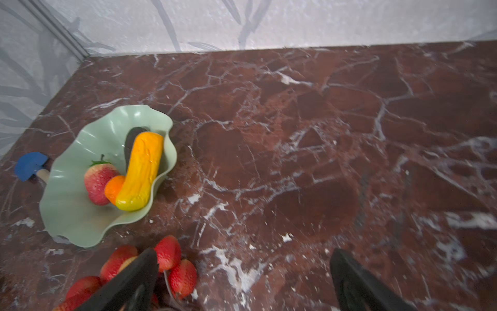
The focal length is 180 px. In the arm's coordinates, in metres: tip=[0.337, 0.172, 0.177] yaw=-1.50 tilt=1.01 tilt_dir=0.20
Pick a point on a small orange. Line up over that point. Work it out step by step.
Small orange: pixel (114, 184)
Spot straight below the gripper: (266, 261)
Error right in the image ≈ -0.228 m
Error up in the image ≈ 0.104 m
Image right, in the arm's axes = (cos(yaw), sin(yaw)) = (cos(-1.50), sin(-1.50)) = (0.071, -0.997)
Image up, in the arm's axes = (-sin(yaw), cos(yaw)) = (0.997, 0.071)
Move = error right * image right + error up * image up = -0.228 * (0.071, -0.997) + 0.104 * (0.997, 0.071) = (0.087, 0.235) m
Goal = tip + move = (0.337, 0.172) + (0.087, 0.235) = (0.424, 0.407) m
Distance to move = sqrt(0.087^2 + 0.235^2) = 0.251 m
Lined up to begin with (within 0.02 m)? 0.251 >= 0.02, so no
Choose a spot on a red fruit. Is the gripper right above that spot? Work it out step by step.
Red fruit: pixel (182, 279)
Spot straight below the gripper: (266, 261)
Error right in the image ≈ -0.100 m
Error up in the image ≈ -0.016 m
Image right, in the arm's axes = (cos(yaw), sin(yaw)) = (cos(-1.50), sin(-1.50)) = (0.071, -0.997)
Image up, in the arm's axes = (-sin(yaw), cos(yaw)) = (0.997, 0.071)
Move = error right * image right + error up * image up = -0.100 * (0.071, -0.997) + (-0.016) * (0.997, 0.071) = (-0.023, 0.099) m
Goal = tip + move = (0.337, 0.172) + (-0.023, 0.099) = (0.314, 0.271) m
Distance to move = sqrt((-0.023)^2 + 0.099^2) = 0.102 m
Lined up (within 0.02 m)? 0.102 >= 0.02, so no
